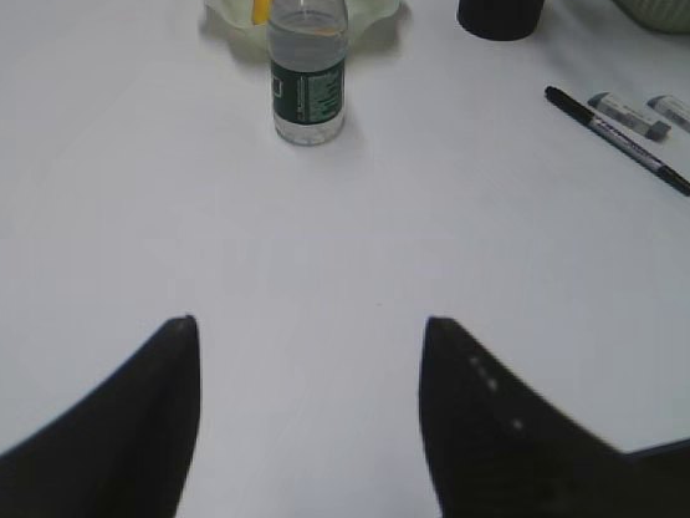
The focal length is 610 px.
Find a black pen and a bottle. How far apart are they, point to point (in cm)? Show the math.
Black pen: pixel (586, 116), depth ≈ 50.9 cm
Bottle: pixel (307, 23), depth ≈ 42.3 cm
Difference in the image plane ≈ 23.8 cm
Depth difference = 50.9 − 42.3 = 8.6 cm
Distance = √(difference in the image plane² + depth difference²) = √(23.8² + 8.6²) = 25.3 cm
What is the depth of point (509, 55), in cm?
57.6
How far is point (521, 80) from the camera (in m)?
0.551
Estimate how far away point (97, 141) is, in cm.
50.9
